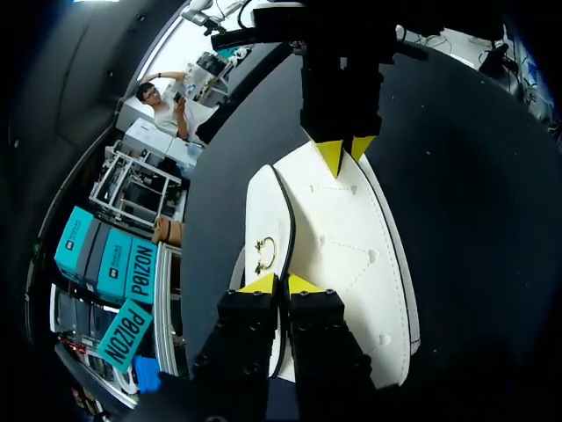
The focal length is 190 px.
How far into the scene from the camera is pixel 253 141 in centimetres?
36.9

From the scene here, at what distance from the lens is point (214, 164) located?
499mm

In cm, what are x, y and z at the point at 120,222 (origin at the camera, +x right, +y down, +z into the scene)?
(-220.0, 18.5, 185.1)

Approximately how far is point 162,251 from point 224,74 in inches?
158.14

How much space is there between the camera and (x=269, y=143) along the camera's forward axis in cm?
31.9

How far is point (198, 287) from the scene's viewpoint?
328mm

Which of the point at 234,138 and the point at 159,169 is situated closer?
the point at 234,138

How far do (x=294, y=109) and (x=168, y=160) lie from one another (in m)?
4.182

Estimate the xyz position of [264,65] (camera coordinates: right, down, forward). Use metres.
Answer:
(-0.081, -0.736, 0.742)

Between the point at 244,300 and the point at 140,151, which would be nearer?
the point at 244,300

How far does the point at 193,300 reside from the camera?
0.328 m

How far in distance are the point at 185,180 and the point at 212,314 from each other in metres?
3.917

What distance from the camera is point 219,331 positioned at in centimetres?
6.5

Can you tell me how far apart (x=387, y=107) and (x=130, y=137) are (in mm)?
4591

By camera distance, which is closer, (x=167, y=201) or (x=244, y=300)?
(x=244, y=300)

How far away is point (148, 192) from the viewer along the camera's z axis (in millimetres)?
2857

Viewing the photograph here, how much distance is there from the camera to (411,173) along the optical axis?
132mm
